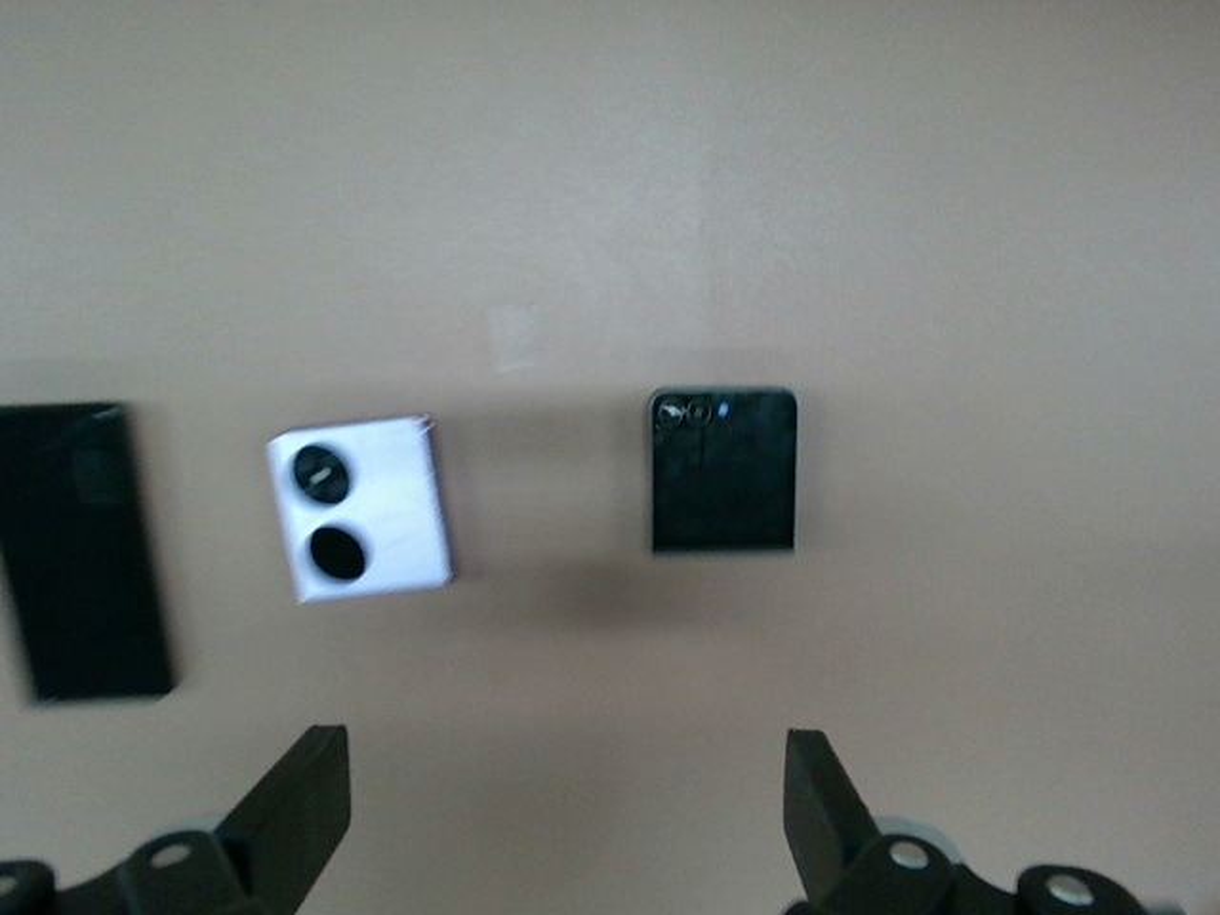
**Question:** Need depth of the black flip phone near x=721, y=439 from the camera. Give it in inches.
**Answer:** 14.1 inches

**Question:** how wide the black flip phone near x=721, y=439 is, in inches?
**Answer:** 2.7 inches

